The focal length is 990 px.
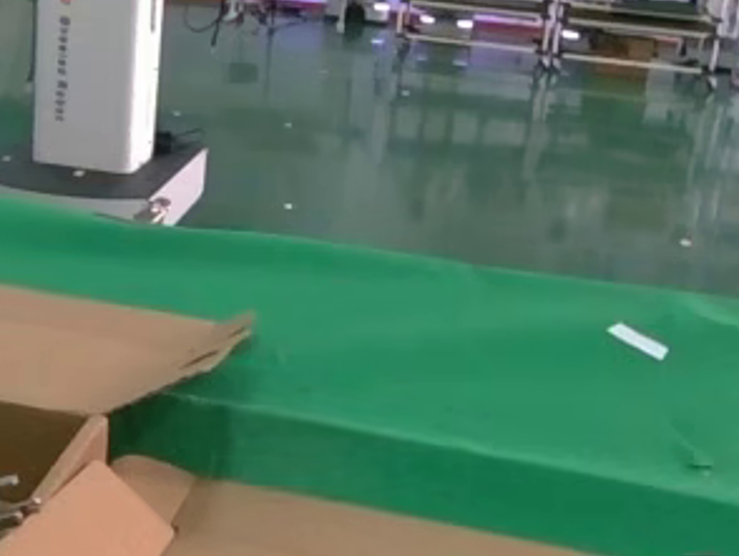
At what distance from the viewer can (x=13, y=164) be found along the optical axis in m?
2.524

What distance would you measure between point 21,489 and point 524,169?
3.606m

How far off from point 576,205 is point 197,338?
122.80 inches

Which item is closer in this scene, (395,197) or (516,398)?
(516,398)

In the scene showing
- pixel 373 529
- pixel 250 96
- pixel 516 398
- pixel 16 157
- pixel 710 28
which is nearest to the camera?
pixel 373 529

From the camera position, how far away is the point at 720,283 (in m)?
3.045

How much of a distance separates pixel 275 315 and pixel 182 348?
0.106 metres

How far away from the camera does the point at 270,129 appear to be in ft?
13.328

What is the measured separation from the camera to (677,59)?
5.869 meters

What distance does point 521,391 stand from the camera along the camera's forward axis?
2.006 ft

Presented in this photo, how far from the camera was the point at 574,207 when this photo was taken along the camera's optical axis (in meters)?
3.567

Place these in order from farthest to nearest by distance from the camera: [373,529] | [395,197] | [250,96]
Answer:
[250,96], [395,197], [373,529]

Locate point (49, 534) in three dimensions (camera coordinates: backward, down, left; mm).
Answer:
(-354, 92, 115)

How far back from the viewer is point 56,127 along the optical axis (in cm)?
252.0

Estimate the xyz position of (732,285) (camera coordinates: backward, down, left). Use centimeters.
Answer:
(-305.3, 1.5, -106.2)

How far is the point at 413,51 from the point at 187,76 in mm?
1594

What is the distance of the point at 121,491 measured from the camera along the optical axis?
0.414 m

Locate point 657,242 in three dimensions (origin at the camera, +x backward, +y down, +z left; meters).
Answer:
(-3.319, -0.121, -0.924)

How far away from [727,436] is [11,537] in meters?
0.411

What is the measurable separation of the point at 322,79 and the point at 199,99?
0.816 meters

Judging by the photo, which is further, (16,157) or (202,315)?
(16,157)

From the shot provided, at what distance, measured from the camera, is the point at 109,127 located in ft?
8.269

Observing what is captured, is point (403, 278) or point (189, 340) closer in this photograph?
point (189, 340)
